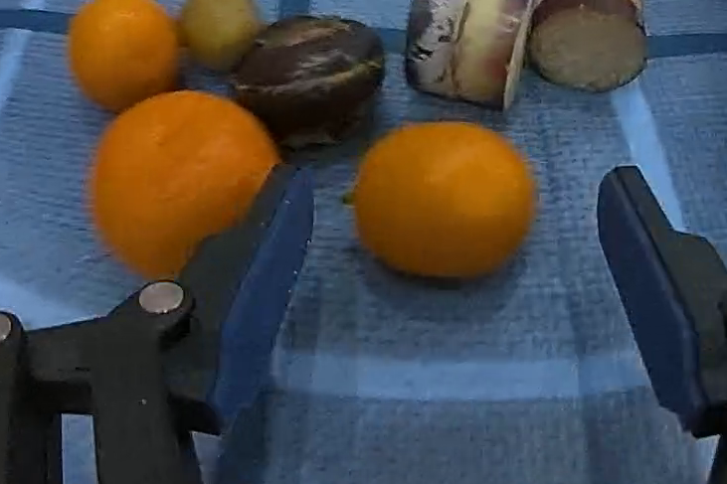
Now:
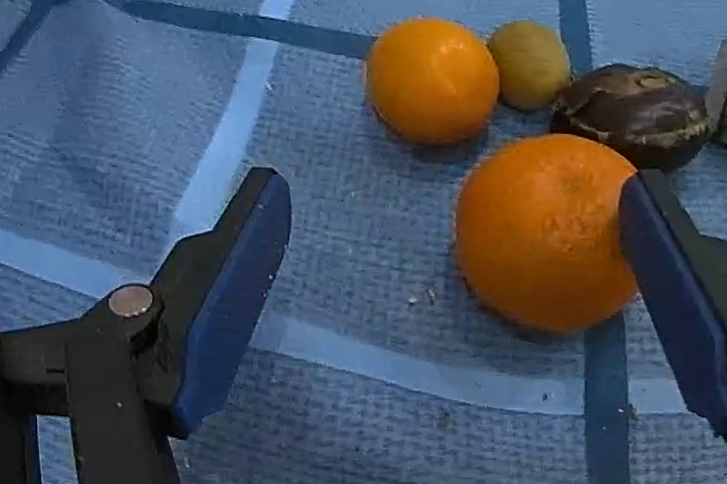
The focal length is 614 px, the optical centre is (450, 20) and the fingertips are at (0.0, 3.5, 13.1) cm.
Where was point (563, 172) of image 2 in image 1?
[166, 128]
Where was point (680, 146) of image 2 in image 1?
[335, 94]
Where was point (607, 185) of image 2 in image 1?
[207, 138]
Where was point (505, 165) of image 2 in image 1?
[120, 122]
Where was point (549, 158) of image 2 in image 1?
[159, 115]
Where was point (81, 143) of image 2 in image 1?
out of view
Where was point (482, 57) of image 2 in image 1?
[157, 22]
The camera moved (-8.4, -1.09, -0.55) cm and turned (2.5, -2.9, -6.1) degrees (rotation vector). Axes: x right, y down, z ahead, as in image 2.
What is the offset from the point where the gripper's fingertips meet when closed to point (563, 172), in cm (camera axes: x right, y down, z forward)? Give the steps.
Match in image 1: (166, 128)
Lens distortion: too large to triangulate
Depth by eye ≈ 12.9 cm
Right of the camera ≈ 2.5 cm
Down from the camera ≈ 3.3 cm
From the fingertips = (right, down, depth) - fingertips = (2.5, 3.3, 12.9) - (0.0, 3.5, 13.1) = (2.5, -0.2, -0.2) cm
If I closed now, would that point be between the fingertips? maybe
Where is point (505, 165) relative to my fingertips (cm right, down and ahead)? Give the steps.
Match in image 1: (120, 122)
Lens distortion: too large to triangulate
Depth by eye ≈ 13.4 cm
Right of the camera = (x - centre x) × depth / focal length = (505 - 450) × 13.4 / 614 = 1.2 cm
Down from the camera = (y - centre y) × depth / focal length = (165 - 20) × 13.4 / 614 = 3.2 cm
From the fingertips = (right, down, depth) - fingertips = (1.2, 3.2, 13.4) - (0.0, 3.5, 13.1) = (1.2, -0.3, 0.3) cm
If I closed now, would that point be between the fingertips? yes
